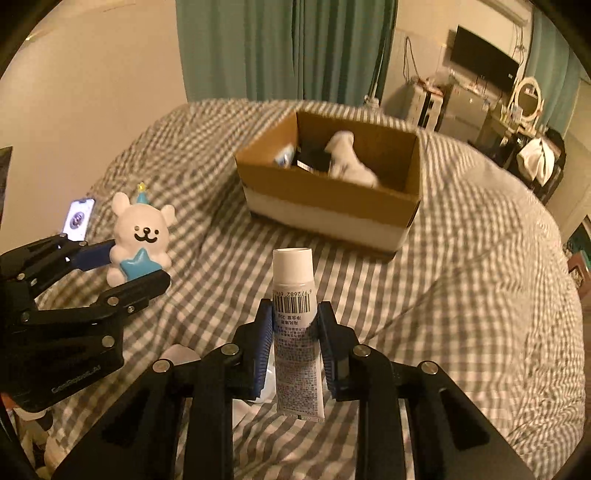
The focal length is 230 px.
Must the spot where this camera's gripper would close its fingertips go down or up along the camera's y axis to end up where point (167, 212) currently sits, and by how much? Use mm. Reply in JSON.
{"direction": "up", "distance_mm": 65}

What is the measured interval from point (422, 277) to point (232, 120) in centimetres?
51.6

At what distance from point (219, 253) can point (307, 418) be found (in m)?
0.248

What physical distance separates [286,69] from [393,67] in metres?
1.023

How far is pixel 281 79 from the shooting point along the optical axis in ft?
5.258

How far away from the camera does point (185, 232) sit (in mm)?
294

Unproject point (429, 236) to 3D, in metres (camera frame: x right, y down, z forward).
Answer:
(0.199, -0.016, 0.296)

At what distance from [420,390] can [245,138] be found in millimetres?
500

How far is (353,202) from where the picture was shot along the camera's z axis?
0.231m

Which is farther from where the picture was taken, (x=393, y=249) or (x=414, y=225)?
(x=414, y=225)

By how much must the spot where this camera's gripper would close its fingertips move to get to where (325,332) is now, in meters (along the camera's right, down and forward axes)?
(0.012, -0.001, -0.039)

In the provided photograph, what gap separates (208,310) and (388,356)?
0.203 metres

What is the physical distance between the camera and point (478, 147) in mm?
1178

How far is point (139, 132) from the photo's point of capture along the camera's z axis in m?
0.551

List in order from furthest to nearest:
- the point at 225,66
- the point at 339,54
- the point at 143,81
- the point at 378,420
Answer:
the point at 339,54 → the point at 225,66 → the point at 143,81 → the point at 378,420

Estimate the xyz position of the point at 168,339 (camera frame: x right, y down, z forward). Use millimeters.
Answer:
(-139, 101, 209)

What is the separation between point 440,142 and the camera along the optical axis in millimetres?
452

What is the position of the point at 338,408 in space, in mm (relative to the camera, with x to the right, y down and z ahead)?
(38, 143, 162)

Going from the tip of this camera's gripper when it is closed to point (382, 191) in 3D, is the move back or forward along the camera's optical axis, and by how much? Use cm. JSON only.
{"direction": "forward", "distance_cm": 7.8}

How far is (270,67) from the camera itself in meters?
1.347

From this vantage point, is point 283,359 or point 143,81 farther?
point 143,81

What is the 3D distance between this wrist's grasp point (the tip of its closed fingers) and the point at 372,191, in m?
0.144

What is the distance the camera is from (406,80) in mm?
1516

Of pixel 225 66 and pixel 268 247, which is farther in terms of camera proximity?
pixel 225 66

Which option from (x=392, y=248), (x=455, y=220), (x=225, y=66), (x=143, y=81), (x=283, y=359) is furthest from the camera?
(x=225, y=66)

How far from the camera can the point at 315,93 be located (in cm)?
195.4

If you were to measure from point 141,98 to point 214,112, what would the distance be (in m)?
0.330
